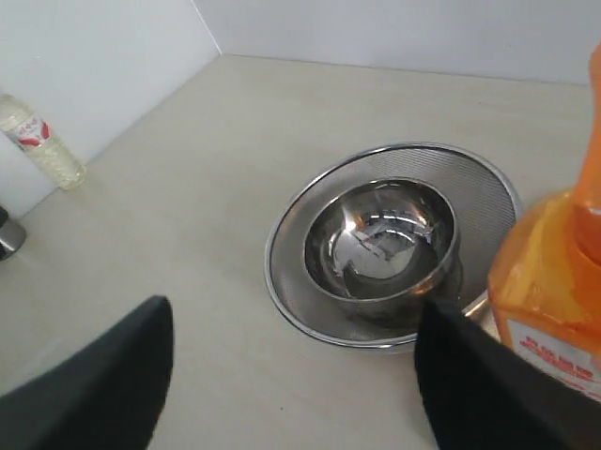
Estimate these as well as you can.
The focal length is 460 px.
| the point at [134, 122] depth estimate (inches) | 38.8 |
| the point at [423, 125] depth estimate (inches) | 23.4 |
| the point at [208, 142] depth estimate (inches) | 31.6 |
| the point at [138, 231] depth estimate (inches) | 27.3 |
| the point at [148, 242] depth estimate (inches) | 26.0 |
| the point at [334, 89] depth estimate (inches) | 29.8 |
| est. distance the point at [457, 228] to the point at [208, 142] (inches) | 20.7 |
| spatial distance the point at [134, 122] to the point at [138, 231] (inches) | 14.9 |
